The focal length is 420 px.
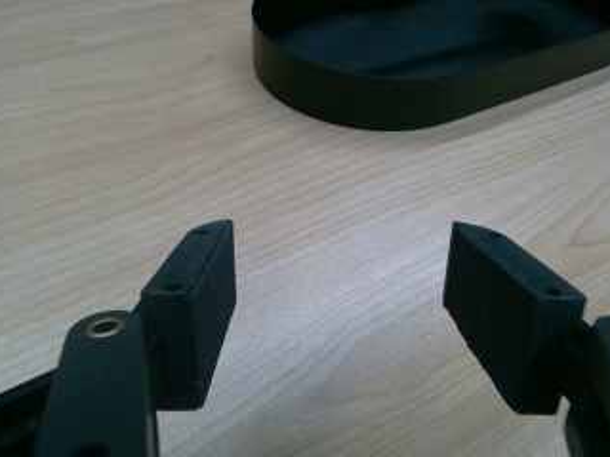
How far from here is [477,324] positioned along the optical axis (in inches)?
3.49

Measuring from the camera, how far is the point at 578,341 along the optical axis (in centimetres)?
7.0

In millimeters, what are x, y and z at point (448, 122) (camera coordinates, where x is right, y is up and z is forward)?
(80, 59, 232)

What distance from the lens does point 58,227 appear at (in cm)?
17.1

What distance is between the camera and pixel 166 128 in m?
0.217

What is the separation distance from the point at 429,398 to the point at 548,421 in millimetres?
36

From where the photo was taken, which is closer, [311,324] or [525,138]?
[311,324]

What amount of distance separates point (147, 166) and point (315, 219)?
86mm

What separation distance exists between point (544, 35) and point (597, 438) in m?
0.336

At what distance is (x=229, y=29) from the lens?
29.6 cm

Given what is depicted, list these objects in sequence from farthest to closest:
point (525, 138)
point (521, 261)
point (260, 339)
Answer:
1. point (525, 138)
2. point (260, 339)
3. point (521, 261)

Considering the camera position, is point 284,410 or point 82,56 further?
point 82,56

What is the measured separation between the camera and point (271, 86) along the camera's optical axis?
0.237 metres

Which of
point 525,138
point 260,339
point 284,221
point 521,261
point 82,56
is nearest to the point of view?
point 521,261

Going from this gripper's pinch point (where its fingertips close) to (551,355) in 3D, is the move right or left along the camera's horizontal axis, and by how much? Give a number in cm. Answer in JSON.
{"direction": "right", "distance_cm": 3.4}

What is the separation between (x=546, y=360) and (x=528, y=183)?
154 millimetres

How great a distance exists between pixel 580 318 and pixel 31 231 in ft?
0.619

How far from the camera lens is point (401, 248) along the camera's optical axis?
0.564 ft

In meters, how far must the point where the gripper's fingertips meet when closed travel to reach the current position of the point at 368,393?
0.051

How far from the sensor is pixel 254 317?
14.9 cm

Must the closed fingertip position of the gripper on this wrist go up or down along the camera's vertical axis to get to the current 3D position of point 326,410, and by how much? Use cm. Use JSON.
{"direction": "down", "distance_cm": 4.9}

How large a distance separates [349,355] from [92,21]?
0.988ft

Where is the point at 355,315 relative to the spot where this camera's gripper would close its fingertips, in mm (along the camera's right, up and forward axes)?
(10, -24, 37)

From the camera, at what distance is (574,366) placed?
0.067 metres

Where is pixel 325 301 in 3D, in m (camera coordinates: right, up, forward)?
(0.007, -0.027, 0.154)

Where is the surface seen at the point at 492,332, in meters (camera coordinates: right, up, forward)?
(0.037, -0.021, 0.083)

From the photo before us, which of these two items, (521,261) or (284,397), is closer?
(521,261)
